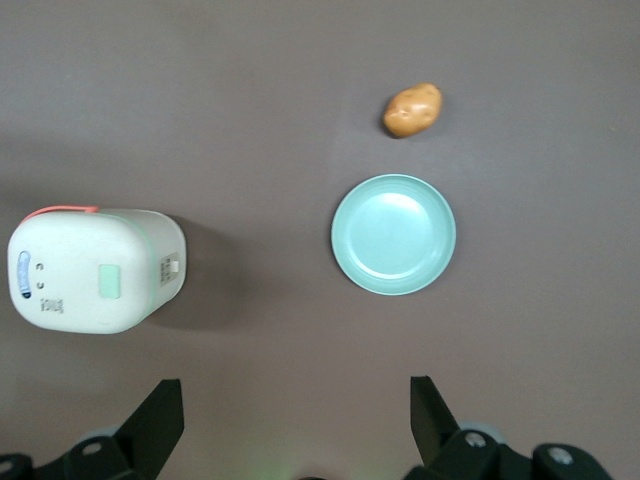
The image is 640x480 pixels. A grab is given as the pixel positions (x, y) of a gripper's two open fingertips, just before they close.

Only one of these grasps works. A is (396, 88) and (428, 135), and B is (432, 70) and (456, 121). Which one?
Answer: A

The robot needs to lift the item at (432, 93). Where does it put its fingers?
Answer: [[401, 86], [421, 138]]

